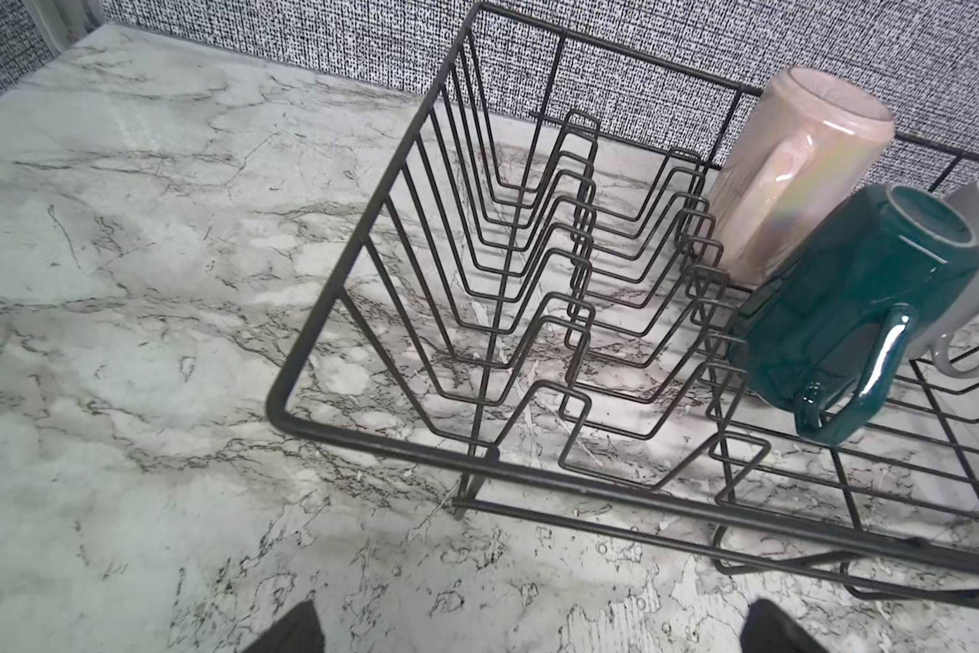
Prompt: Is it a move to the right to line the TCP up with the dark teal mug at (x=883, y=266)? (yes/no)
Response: yes

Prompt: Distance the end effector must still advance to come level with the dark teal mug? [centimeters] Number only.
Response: 15.0

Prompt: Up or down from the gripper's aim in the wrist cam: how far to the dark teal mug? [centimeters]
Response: up by 4.1

